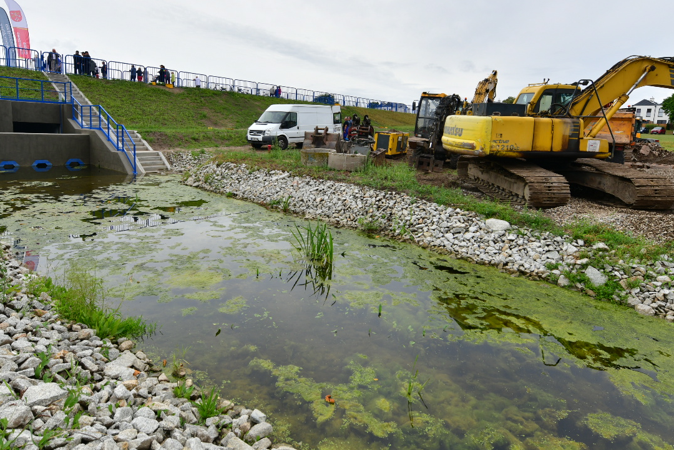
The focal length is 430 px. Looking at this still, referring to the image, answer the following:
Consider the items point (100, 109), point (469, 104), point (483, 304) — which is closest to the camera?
point (483, 304)

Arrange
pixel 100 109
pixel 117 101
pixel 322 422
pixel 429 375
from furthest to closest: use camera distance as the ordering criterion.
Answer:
pixel 117 101 → pixel 100 109 → pixel 429 375 → pixel 322 422

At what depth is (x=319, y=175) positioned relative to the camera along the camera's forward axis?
39.8 feet

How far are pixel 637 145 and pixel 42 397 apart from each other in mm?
23507

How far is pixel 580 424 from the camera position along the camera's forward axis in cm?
384

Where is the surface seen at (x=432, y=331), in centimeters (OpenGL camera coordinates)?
(112, -123, -524)

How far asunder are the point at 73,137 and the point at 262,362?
1645 centimetres

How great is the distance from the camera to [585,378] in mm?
4489

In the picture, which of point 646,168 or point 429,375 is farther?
point 646,168

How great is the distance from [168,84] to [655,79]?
29.3m

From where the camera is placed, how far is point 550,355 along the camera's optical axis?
486 cm

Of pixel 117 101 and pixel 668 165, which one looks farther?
pixel 117 101

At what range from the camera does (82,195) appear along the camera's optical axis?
11670 mm

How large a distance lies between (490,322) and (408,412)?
211 centimetres

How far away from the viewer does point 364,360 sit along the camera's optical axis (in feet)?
15.1

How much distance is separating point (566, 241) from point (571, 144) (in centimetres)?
303

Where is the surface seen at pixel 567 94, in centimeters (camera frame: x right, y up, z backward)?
(613, 349, -1122)

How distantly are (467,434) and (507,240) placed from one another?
179 inches

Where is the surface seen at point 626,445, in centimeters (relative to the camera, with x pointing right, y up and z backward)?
(231, -174, -366)

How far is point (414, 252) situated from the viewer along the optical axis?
26.4 feet

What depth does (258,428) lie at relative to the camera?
3414 mm

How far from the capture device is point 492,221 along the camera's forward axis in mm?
7973

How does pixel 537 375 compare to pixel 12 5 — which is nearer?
pixel 537 375
